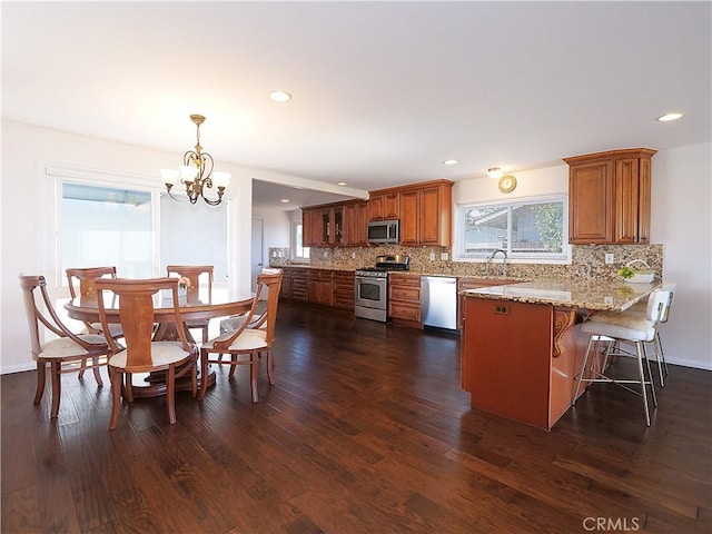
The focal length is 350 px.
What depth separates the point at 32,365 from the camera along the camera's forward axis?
3361 millimetres

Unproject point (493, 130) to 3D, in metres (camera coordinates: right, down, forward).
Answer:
(1.27, -1.26, 3.26)

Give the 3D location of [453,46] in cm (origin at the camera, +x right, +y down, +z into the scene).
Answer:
(53, -121, 193)

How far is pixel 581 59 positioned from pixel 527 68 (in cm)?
28

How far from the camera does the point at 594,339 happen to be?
2.71m

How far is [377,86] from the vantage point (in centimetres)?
240

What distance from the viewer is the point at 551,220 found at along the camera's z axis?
473 centimetres

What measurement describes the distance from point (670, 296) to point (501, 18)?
2597 mm

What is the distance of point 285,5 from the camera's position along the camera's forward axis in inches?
63.3

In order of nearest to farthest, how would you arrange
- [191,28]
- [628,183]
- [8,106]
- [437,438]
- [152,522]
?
[152,522] → [191,28] → [437,438] → [8,106] → [628,183]

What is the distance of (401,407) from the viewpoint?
2.62 meters

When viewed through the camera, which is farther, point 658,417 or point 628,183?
point 628,183

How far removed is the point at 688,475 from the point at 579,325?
105cm

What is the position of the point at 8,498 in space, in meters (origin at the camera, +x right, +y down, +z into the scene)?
(-1.60, 1.06, 1.62)

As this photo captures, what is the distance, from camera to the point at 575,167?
4.06 m

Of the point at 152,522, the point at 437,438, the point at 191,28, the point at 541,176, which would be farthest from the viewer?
the point at 541,176

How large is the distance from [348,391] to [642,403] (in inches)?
90.2

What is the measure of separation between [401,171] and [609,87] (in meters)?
2.80

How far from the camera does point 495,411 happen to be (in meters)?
2.55

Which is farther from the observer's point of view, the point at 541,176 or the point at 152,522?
the point at 541,176

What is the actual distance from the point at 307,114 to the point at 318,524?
2.75 m

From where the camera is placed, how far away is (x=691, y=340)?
12.2ft

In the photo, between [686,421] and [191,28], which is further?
[686,421]
